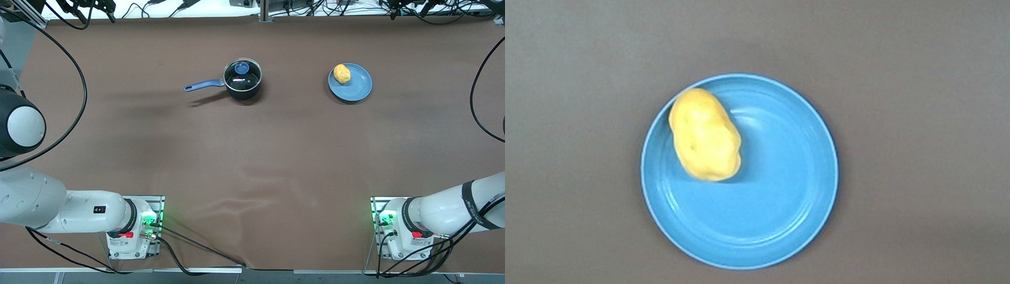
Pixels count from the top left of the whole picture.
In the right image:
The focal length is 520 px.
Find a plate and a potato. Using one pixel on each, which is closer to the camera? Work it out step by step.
Plate: at (770, 209), depth ≈ 54.0 cm
Potato: at (704, 136), depth ≈ 48.3 cm
Compare the depths: 48.3 < 54.0
Closer: potato
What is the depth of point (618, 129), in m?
0.536
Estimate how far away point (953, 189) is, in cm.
54.7
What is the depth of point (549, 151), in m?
0.539
